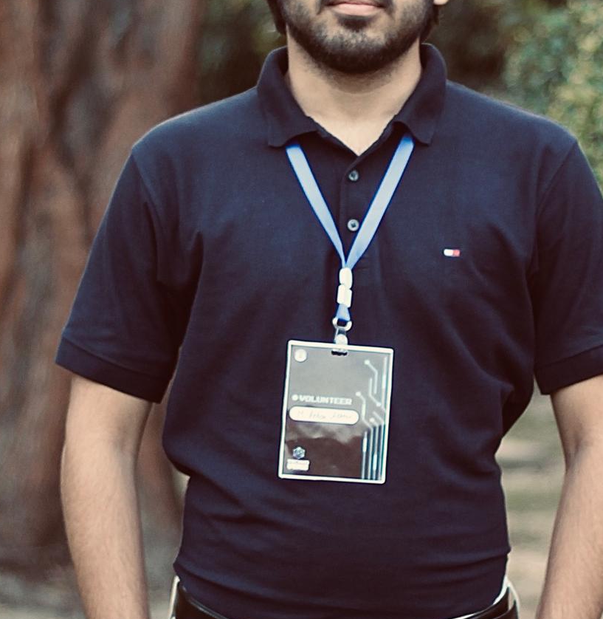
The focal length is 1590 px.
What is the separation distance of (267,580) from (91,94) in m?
5.87

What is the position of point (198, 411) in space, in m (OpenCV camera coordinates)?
(-0.17, 0.17, 2.72)

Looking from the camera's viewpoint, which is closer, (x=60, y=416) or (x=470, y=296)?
(x=470, y=296)

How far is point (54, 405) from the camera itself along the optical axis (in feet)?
26.5

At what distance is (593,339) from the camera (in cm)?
273

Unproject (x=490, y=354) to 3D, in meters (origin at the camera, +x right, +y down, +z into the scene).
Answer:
(0.32, 0.08, 2.68)

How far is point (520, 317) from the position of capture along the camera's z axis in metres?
2.72

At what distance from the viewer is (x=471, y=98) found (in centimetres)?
283

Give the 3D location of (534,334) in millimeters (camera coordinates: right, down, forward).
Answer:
(407, 43, 2773)

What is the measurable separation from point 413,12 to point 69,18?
18.2 feet

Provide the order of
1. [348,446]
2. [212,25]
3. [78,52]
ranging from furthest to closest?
[212,25], [78,52], [348,446]

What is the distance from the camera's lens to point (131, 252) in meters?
2.78

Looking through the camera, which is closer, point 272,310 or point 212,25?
point 272,310

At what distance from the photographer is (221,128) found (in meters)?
2.82

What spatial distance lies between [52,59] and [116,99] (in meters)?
0.39

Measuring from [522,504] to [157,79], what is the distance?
5.78 m

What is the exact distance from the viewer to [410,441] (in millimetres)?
2613

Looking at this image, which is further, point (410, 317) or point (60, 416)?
point (60, 416)

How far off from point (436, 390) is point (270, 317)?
11.8 inches

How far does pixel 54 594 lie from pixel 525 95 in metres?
4.14

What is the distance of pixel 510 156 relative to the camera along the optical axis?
2.73m

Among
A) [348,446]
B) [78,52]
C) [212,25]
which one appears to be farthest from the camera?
[212,25]

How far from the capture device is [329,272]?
264cm
